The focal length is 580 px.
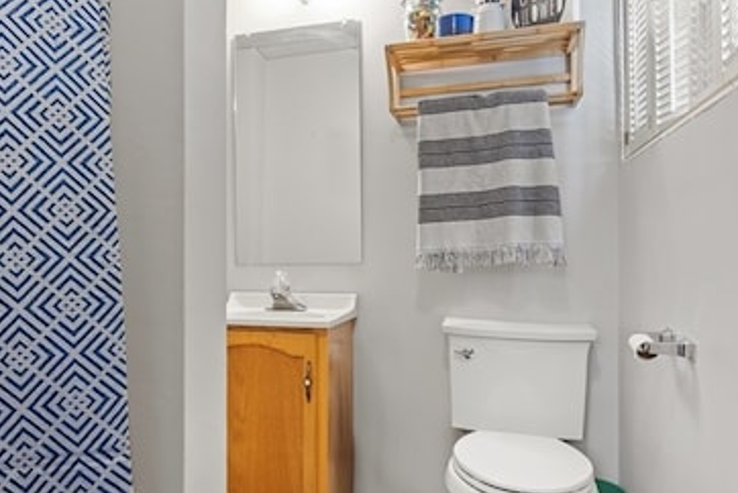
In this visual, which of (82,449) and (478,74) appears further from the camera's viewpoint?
(478,74)

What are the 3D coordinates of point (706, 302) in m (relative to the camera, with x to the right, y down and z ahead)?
(0.72, 0.12, 1.34)

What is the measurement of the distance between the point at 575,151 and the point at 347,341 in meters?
1.08

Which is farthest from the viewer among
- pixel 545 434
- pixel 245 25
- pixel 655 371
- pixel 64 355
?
pixel 245 25

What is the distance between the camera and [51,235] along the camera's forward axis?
0.56 metres

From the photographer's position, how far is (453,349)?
6.90ft

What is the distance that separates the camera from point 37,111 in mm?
556

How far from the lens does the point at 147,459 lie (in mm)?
665

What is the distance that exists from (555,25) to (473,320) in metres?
1.05

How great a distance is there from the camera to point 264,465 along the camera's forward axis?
197 centimetres

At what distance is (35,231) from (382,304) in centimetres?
182

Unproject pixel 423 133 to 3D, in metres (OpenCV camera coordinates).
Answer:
(0.19, -0.41, 2.16)

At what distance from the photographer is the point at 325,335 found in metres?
1.96

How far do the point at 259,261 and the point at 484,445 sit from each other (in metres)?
1.17

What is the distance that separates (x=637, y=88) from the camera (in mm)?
1971

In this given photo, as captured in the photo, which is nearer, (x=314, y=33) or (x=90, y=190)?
(x=90, y=190)

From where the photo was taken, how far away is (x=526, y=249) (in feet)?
6.81

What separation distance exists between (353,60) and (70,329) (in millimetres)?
1991

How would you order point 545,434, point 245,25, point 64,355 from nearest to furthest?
1. point 64,355
2. point 545,434
3. point 245,25

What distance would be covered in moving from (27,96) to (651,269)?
167cm

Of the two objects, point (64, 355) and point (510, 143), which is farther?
point (510, 143)

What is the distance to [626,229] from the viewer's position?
2.07 metres

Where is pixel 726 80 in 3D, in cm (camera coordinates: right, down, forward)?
(70, -33, 124)
